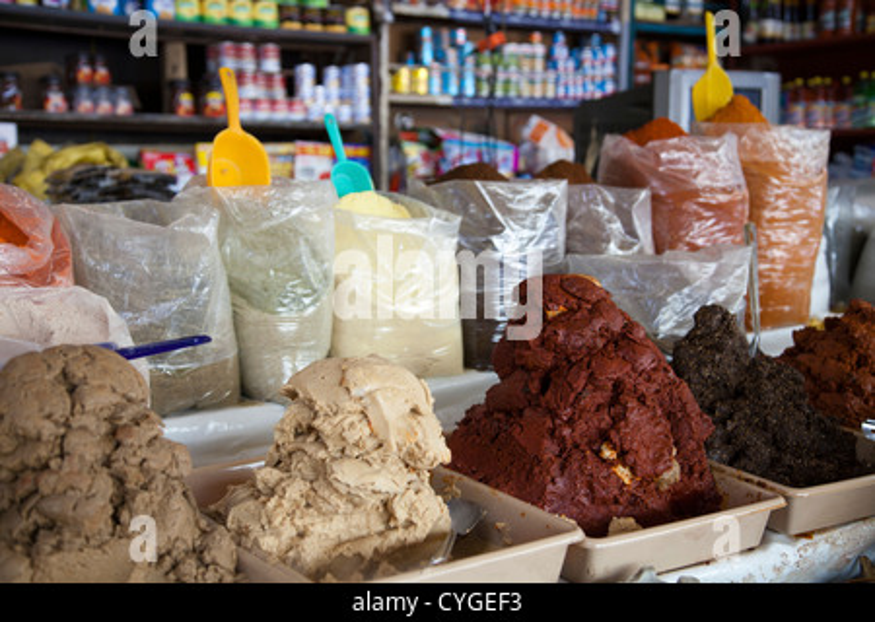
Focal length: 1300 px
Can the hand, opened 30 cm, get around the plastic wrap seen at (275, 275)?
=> Yes.
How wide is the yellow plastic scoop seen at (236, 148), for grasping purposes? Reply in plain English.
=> About 9 cm, judging by the image.
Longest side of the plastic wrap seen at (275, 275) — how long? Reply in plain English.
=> Probably 38 cm.
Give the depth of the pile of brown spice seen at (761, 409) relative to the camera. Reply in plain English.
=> I'd estimate 200 cm.
